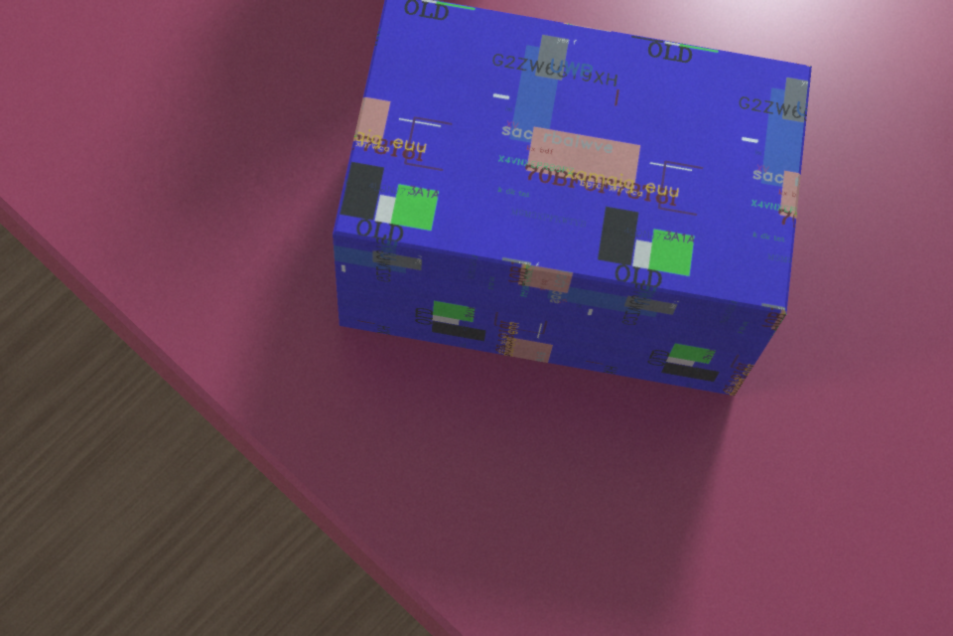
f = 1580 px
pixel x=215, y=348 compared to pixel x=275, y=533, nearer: pixel x=215, y=348
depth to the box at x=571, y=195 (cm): 42.5
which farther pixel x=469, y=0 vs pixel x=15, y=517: pixel x=15, y=517
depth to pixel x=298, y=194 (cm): 49.6
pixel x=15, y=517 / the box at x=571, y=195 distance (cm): 102.7
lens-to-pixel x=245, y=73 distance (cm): 51.1
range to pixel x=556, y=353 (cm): 47.0
